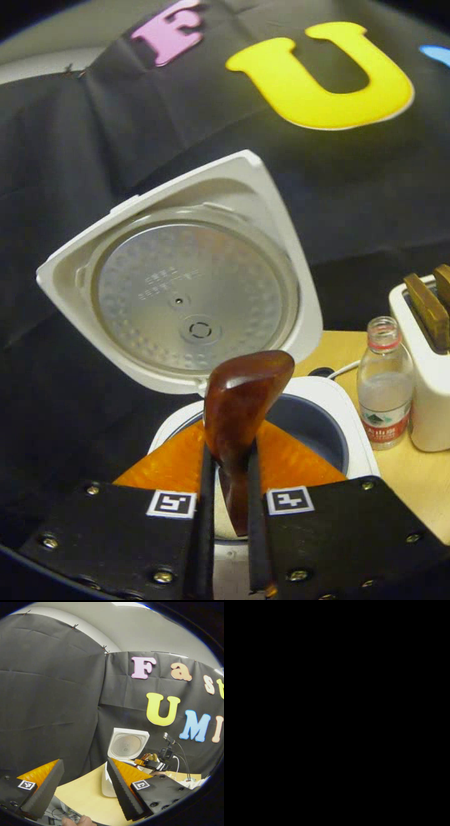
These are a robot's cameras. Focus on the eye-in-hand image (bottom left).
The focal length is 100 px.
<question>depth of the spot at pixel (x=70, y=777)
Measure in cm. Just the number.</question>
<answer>87.5</answer>
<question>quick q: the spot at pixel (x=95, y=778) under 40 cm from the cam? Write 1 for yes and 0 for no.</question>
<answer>0</answer>
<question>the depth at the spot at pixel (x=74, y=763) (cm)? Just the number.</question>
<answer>91.1</answer>
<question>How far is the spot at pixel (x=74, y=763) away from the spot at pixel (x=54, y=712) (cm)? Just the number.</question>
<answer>68.4</answer>
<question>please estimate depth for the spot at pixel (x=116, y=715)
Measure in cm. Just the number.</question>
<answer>114.4</answer>
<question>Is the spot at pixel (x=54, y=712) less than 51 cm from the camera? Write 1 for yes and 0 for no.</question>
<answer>0</answer>
